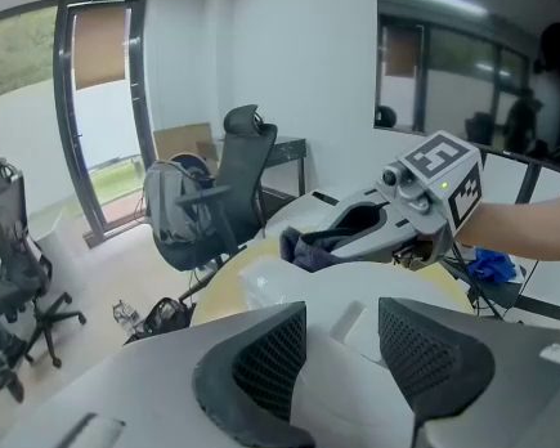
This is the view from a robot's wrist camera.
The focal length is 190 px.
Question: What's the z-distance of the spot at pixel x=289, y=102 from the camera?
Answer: approximately 134.5 cm

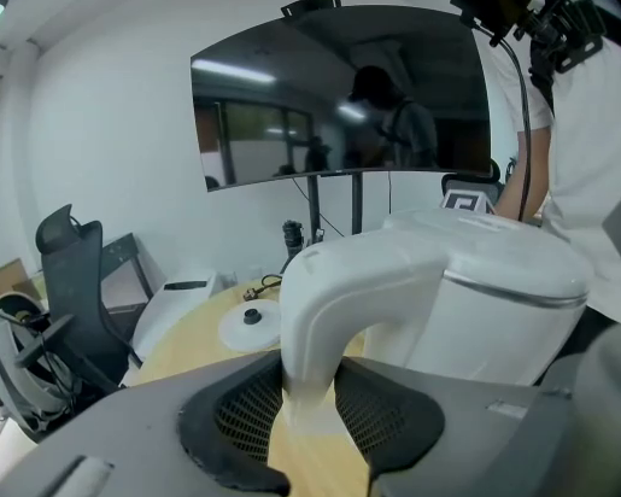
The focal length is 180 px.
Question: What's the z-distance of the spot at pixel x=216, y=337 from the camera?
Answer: approximately 30.6 cm

